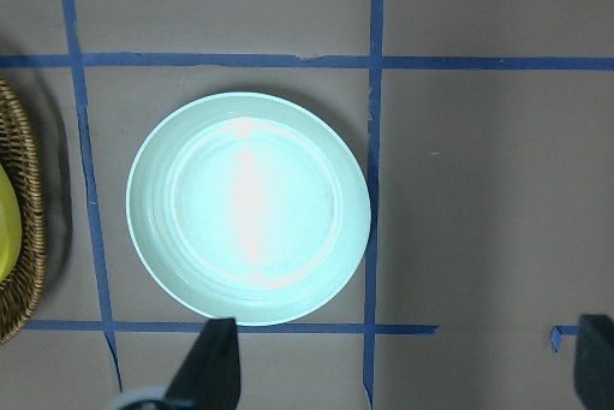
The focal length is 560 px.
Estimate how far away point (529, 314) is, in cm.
50.8
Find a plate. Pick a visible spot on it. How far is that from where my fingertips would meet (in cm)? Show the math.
Where the fingertips would meet: at (405, 331), depth ≈ 15.9 cm
Plate: at (250, 215), depth ≈ 47.4 cm
Ahead = object depth - fingertip depth = 47.4 - 15.9 = 31.5 cm
Right of the fingertips ≈ -10.8 cm
Down from the fingertips ≈ -2.1 cm
Distance = sqrt(ahead^2 + right^2 + down^2) = sqrt(31.5^2 + (-10.8)^2 + (-2.1)^2) = 33.4 cm
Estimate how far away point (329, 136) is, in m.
0.439
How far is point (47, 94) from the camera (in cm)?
45.2
